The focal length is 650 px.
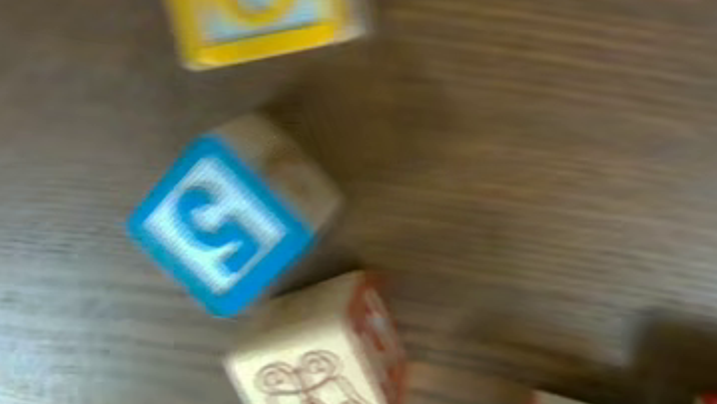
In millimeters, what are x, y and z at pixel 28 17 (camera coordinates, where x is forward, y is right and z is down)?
(163, -81, -45)

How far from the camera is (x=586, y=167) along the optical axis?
0.149 m

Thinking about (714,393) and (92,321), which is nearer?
(714,393)

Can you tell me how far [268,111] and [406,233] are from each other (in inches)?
1.76

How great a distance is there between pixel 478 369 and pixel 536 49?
80 millimetres

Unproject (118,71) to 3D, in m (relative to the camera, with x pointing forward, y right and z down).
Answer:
(0.163, -0.059, -0.032)

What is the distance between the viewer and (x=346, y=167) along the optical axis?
0.522 feet

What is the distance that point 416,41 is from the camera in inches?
5.86

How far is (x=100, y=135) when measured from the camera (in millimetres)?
168

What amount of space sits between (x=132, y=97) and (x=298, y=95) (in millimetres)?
43

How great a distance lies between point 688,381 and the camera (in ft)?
0.518

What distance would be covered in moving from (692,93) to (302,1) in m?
0.086

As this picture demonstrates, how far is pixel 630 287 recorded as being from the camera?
155 millimetres

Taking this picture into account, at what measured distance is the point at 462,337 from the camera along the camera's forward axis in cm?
16.5

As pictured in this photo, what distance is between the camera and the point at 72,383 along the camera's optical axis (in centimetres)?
19.1

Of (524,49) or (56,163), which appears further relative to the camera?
(56,163)

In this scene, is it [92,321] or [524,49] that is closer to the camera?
[524,49]

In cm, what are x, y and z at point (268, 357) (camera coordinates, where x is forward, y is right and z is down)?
(14.1, -2.0, 3.4)

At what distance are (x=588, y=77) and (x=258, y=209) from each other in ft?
0.253

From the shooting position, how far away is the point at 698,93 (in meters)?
0.142

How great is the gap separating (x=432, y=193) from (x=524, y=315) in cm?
3.9
